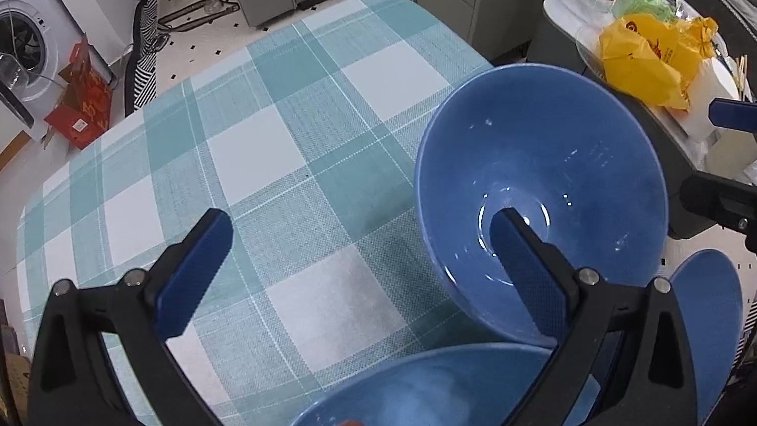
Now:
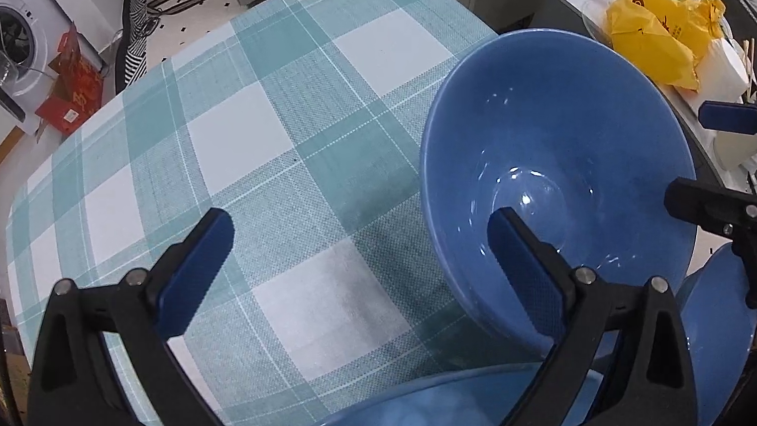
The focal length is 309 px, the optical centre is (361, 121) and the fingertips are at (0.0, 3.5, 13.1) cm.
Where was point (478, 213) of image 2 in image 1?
[469, 224]
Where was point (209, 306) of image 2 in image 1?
[225, 304]
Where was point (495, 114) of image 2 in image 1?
[485, 139]
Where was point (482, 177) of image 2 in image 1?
[472, 193]
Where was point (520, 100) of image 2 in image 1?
[504, 126]
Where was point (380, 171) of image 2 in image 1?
[383, 187]
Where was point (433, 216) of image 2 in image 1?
[426, 227]
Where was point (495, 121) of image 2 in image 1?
[485, 145]
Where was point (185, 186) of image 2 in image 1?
[205, 197]
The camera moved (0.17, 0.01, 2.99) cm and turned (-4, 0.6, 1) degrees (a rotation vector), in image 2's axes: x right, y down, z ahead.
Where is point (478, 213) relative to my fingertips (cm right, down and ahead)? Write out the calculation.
In image 1: (469, 224)
Lens distortion: too large to triangulate
Estimated depth ≈ 16.5 cm
Right of the camera ≈ 6.8 cm
Down from the camera ≈ 5.4 cm
From the fingertips = (right, down, depth) - fingertips = (6.8, 5.4, 16.5) - (0.0, 3.5, 13.1) = (6.8, 1.9, 3.4) cm
If I closed now, would that point be between the fingertips? no
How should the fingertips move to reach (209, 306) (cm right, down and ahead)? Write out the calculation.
In image 1: (225, 304)
Lens distortion: noticeable, but triangulation still works here
Corrected for the turn = (225, 304) rotated by (4, -0.6, -1) degrees = (229, 279)
Parallax in y = 279 - 306 = -27 px
Pixels from centre = 279 - 121 = 158 px
Depth = (focal length · move down - pixels from centre · move ahead) / parallax = (309 · 0.01 - 158 · 2.99) / (-27) = (3.09 - 472.42) / (-27) = -469.33 / (-27) = 17.4 cm
Right of the camera ≈ -11.1 cm
Down from the camera ≈ 13.4 cm
From the fingertips = (right, down, depth) - fingertips = (-11.1, 13.4, 17.4) - (0.0, 3.5, 13.1) = (-11.1, 9.9, 4.3) cm
If I closed now, would that point be between the fingertips? no
